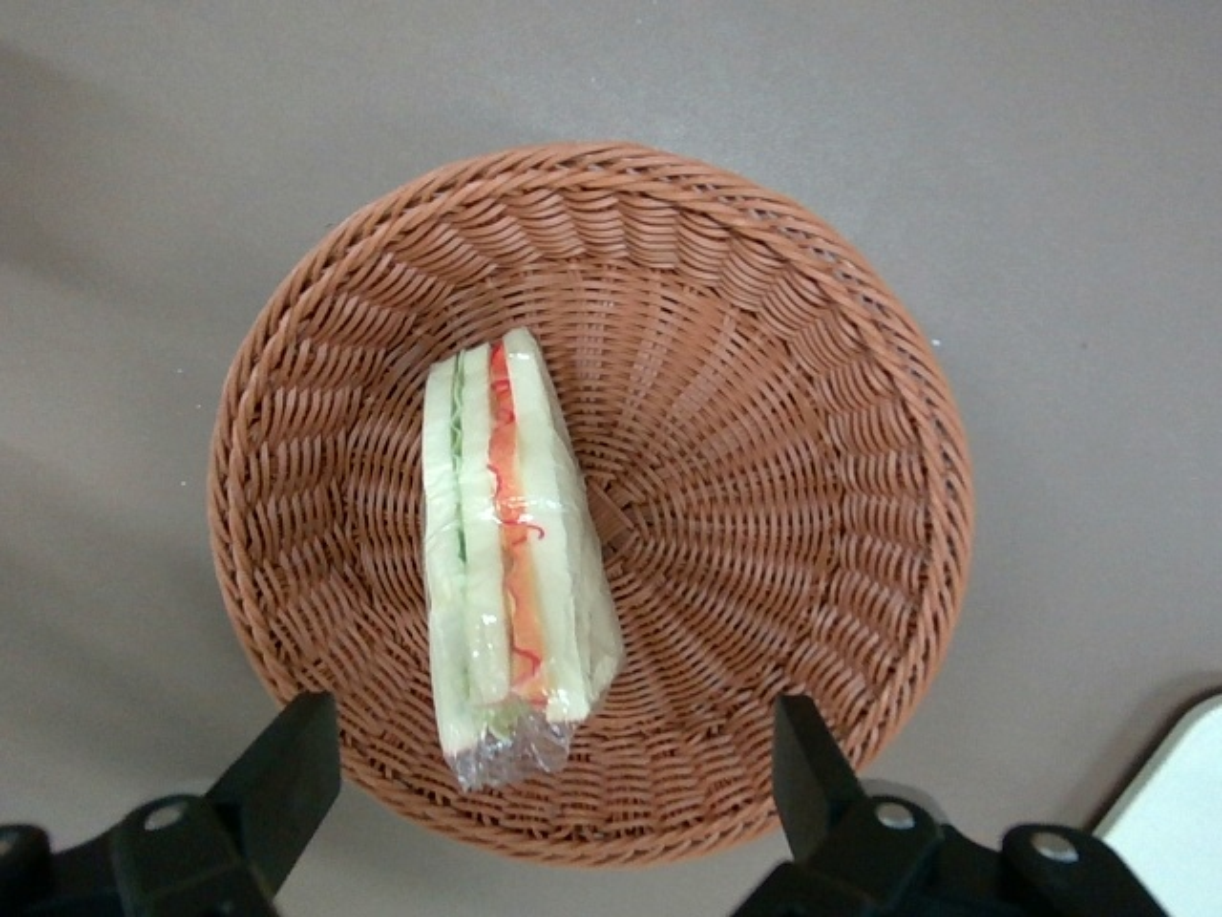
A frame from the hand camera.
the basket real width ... 28.7 centimeters
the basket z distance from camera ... 30.5 centimeters
